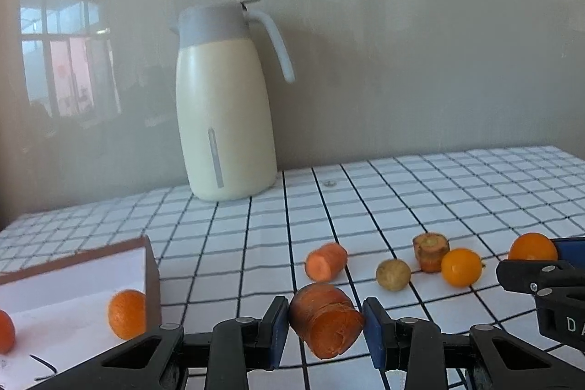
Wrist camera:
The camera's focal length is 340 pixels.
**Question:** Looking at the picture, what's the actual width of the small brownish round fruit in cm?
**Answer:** 3cm

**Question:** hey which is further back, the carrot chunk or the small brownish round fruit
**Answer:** The small brownish round fruit

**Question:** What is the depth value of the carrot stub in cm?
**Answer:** 28cm

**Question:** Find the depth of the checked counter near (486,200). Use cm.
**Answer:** 40cm

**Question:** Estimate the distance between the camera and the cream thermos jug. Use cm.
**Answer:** 39cm

